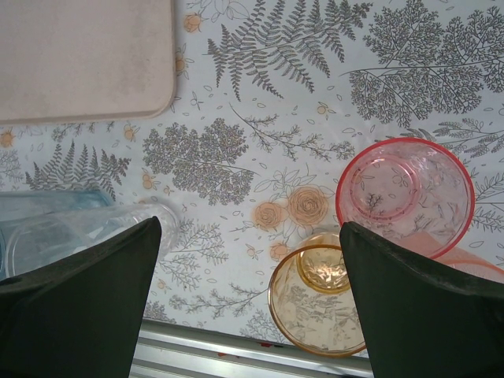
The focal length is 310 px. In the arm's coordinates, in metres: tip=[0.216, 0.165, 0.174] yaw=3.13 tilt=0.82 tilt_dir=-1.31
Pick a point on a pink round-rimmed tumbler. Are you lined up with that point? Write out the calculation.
Pink round-rimmed tumbler: pixel (405, 188)
Going straight down, the gripper lands at: (299, 193)
Gap right in the image ~ 0.096 m
Gap up in the image ~ 0.007 m
Image right, in the arm's axes = (cos(yaw), sin(yaw)) = (cos(3.13), sin(3.13)) = (-1.000, 0.012)
Image up, in the arm's axes = (-sin(yaw), cos(yaw)) = (-0.012, -1.000)
Move = gap right * image right + gap up * image up = 0.096 * (-1.000, 0.012) + 0.007 * (-0.012, -1.000) = (-0.096, -0.006) m
Target = tip + move = (0.216, 0.165) + (-0.096, -0.006) = (0.120, 0.159) m
Distance to move = sqrt((-0.096)**2 + (-0.006)**2) = 0.096 m
Lined up (within 0.02 m)? 0.096 >= 0.02, so no
